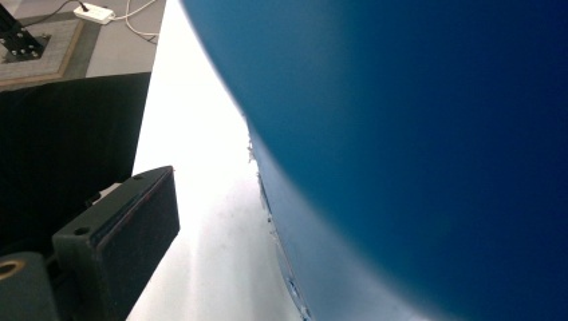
Quick one: depth of the spot at pixel (x=93, y=113)? No need to be exact. Reply in plain English.
From the look of it, the spot at pixel (x=93, y=113) is 409 millimeters from the camera.
Depth of the spot at pixel (x=86, y=233) from the viewer? No need to be exact. Reply in plain English.
The spot at pixel (x=86, y=233) lies at roughly 62 millimeters from the camera.
Between the spot at pixel (x=192, y=187) and the spot at pixel (x=93, y=113), what's the distance? No need to be exact. Reply in plain English.
Between the spot at pixel (x=192, y=187) and the spot at pixel (x=93, y=113), the distance is 320 millimeters.
What's the length of the vector from the spot at pixel (x=133, y=91) to the spot at pixel (x=86, y=233)? No need to be exact. Reply in plain English.
Measured in 3D, the distance from the spot at pixel (x=133, y=91) to the spot at pixel (x=86, y=233) is 442 millimeters.
What depth does the camera see the spot at pixel (x=133, y=91) at? No need to be exact. Reply in plain English.
The spot at pixel (x=133, y=91) is at a depth of 443 millimeters.
Guess how far the spot at pixel (x=152, y=149) is from the lens. No need to be exact. Reply in plain English.
Seen from the camera, the spot at pixel (x=152, y=149) lies at a depth of 202 millimeters.
How far does the camera sit from the spot at pixel (x=67, y=143)? No need to be exact. Reply in plain English.
From the lens, the spot at pixel (x=67, y=143) is about 387 millimeters away.
